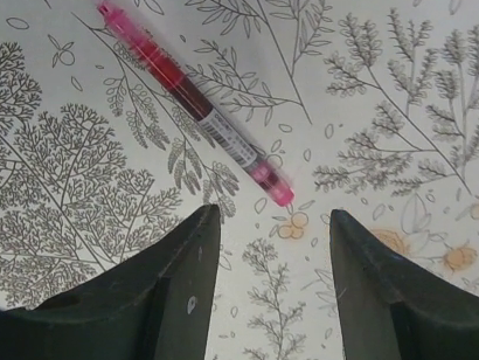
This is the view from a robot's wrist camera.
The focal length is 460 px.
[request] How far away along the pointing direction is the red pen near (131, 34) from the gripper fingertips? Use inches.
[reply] 2.5 inches
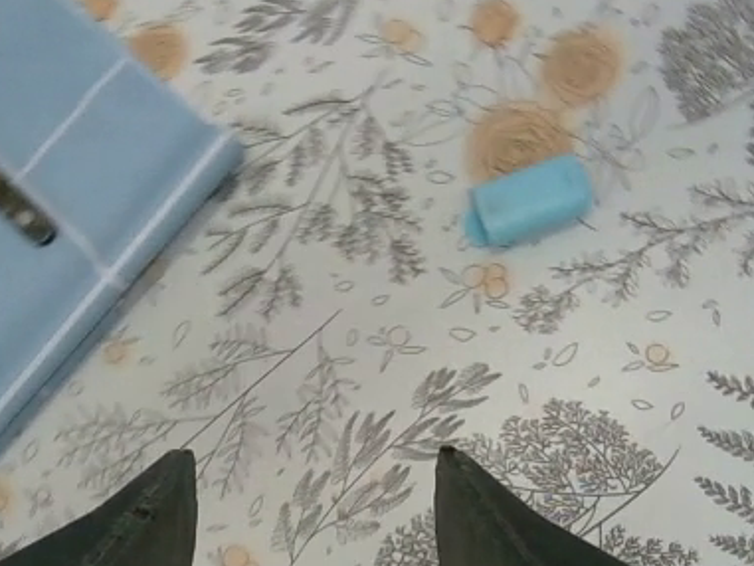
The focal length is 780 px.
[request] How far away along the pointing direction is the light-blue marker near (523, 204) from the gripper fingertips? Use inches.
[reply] 5.7 inches
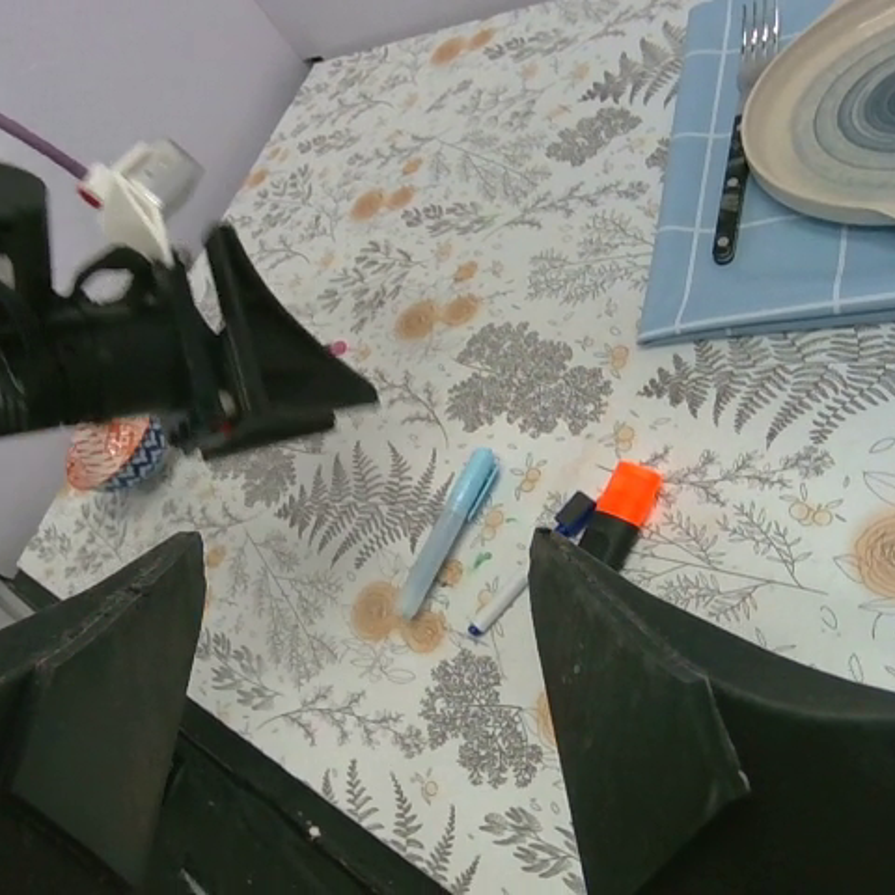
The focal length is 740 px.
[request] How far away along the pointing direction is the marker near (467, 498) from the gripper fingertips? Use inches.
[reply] 7.6 inches
